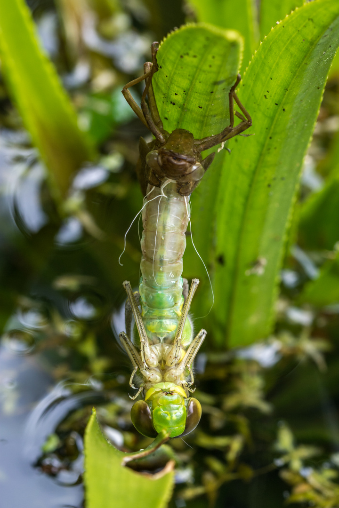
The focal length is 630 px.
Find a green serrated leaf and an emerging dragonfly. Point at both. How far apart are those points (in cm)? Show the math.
Green serrated leaf: at (197, 78), depth ≈ 7.5 cm
Emerging dragonfly: at (165, 267), depth ≈ 8.3 cm
Difference across the image ≈ 2.3 cm
Depth difference = 8.3 − 7.5 = 0.8 cm
Straight-line distance = √(difference across the image² + depth difference²) = √(2.3² + 0.8²) = 2.4 cm
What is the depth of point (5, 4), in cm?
10.9
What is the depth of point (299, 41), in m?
0.075
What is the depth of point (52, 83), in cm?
12.3
